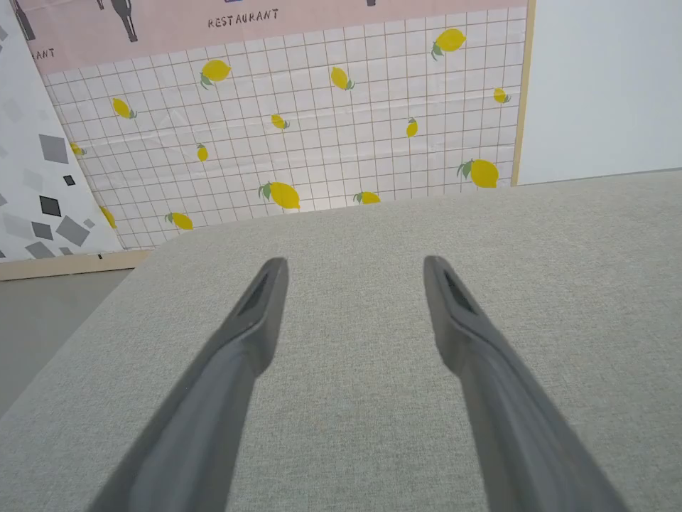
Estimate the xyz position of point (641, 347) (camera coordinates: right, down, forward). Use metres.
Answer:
(0.212, 0.065, 0.241)

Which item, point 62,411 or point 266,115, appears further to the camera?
point 266,115

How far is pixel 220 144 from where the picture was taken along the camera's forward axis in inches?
37.97

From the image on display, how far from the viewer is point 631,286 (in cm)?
28.8

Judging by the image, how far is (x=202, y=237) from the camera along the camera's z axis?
1.689 ft

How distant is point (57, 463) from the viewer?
23.8cm

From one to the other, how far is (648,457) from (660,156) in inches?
54.95

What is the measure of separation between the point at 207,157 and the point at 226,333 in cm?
101.9

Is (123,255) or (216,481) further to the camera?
(123,255)

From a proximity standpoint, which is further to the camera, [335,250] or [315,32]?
[315,32]

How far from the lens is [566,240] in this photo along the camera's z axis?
35.5cm

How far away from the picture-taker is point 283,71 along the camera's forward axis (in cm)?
86.4

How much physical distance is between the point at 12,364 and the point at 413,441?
1.138 metres

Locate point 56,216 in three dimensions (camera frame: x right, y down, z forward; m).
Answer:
(-0.919, -0.127, 1.088)

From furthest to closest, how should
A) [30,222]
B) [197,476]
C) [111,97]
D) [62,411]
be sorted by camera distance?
[30,222] > [111,97] > [62,411] > [197,476]

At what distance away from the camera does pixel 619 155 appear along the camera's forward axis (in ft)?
3.730

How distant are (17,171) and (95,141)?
29.4 centimetres

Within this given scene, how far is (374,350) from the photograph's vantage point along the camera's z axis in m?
0.272

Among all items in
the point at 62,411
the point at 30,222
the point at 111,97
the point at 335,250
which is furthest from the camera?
the point at 30,222

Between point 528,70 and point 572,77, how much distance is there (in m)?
0.281

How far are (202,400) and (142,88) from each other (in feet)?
3.515

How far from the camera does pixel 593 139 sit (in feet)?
3.642

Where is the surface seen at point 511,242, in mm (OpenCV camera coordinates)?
(180, -15, 365)
